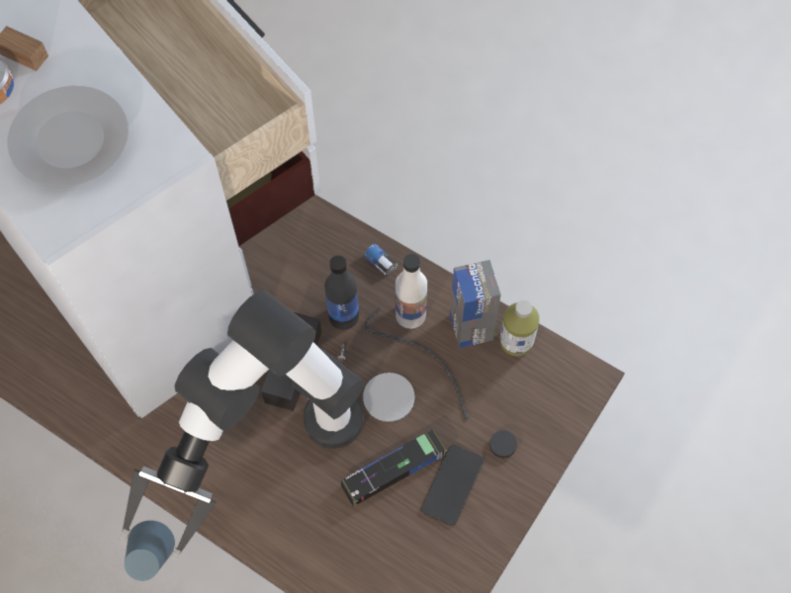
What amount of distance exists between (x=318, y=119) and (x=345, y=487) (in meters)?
1.602

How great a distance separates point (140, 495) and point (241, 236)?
473 mm

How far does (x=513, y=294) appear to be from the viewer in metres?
3.169

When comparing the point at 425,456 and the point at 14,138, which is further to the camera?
the point at 425,456

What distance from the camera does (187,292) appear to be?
193.5 centimetres

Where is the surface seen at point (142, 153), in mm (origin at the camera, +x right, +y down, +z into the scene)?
(-372, -211, 1692)

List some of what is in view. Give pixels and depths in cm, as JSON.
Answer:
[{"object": "battery", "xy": [381, 259], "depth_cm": 229.5}, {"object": "bottle", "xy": [519, 328], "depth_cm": 213.7}]

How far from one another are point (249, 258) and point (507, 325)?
555mm

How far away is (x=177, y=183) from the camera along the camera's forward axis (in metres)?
1.672

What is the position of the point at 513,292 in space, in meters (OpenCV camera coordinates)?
(0.326, -0.012, 3.172)

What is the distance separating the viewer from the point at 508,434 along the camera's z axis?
215.3cm

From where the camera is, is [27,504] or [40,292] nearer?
[40,292]

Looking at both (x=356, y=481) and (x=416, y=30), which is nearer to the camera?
(x=356, y=481)

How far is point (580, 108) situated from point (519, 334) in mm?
1474

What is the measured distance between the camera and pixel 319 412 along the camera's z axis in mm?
2061

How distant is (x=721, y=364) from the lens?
3.076 metres

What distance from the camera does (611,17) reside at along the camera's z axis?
358.2cm

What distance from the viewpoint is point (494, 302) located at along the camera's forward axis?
2092mm
